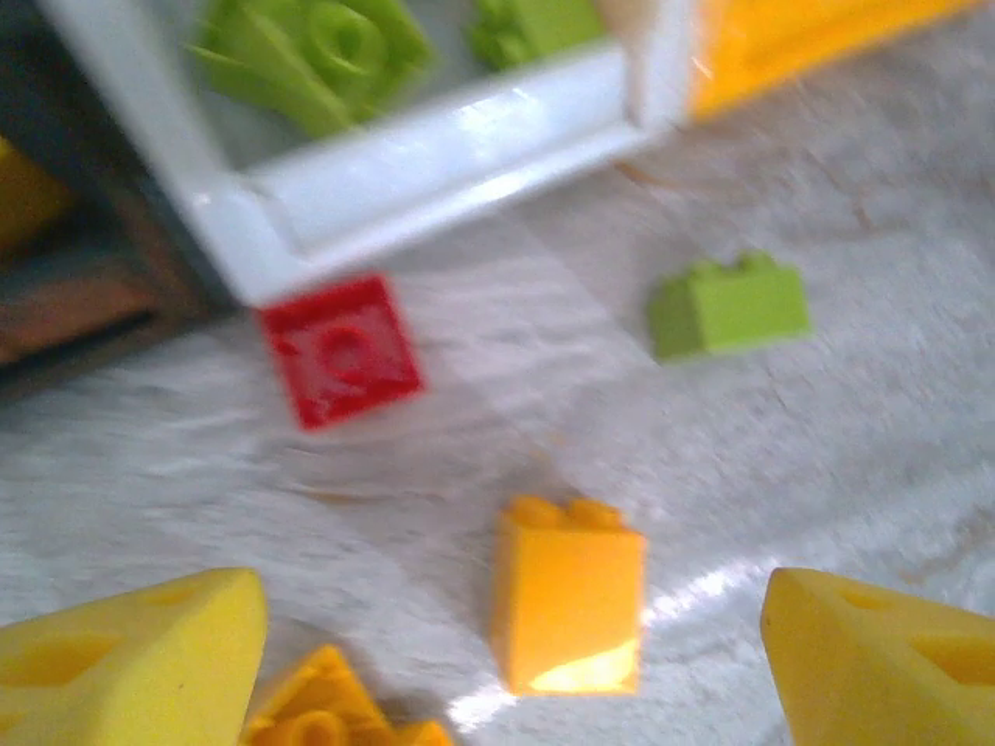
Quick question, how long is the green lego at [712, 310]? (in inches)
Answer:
~1.7 in
